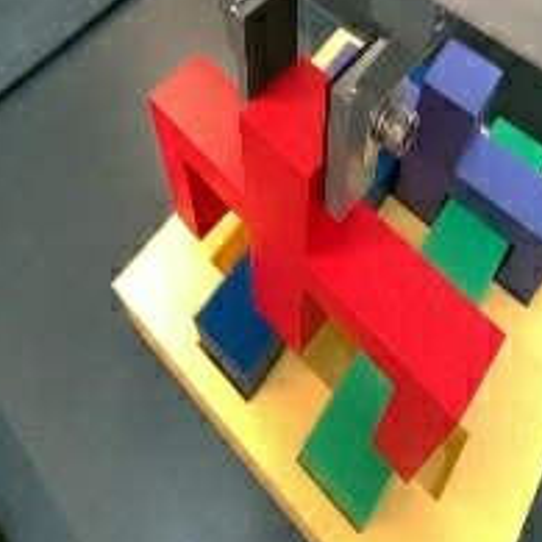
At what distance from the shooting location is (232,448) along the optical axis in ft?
0.912

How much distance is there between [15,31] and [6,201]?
0.129 meters

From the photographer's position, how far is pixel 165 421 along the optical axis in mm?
286

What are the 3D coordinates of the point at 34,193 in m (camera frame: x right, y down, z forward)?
(-0.193, -0.048, 0.355)

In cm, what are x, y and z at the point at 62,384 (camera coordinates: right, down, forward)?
(-14.0, 5.7, 29.7)

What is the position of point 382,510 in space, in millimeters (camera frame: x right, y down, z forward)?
(54, 87, 212)

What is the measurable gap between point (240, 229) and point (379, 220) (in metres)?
0.129

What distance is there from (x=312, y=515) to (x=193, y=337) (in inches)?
3.74

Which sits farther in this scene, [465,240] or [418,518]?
[465,240]

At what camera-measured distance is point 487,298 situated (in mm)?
251

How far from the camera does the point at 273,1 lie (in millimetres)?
132

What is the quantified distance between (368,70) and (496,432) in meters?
0.178

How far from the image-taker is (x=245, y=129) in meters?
0.144

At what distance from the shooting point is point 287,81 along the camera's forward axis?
5.88 inches

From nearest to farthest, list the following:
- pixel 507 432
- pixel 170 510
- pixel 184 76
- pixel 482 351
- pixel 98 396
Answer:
pixel 482 351
pixel 184 76
pixel 507 432
pixel 170 510
pixel 98 396

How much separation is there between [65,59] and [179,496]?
1.065 ft

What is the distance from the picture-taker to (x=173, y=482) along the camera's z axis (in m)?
0.272

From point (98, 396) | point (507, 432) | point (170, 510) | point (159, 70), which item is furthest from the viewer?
point (159, 70)

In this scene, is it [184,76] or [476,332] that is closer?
[476,332]

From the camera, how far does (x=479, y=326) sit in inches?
5.74

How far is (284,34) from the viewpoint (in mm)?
143

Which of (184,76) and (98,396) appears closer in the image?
(184,76)

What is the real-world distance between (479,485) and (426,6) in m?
0.187
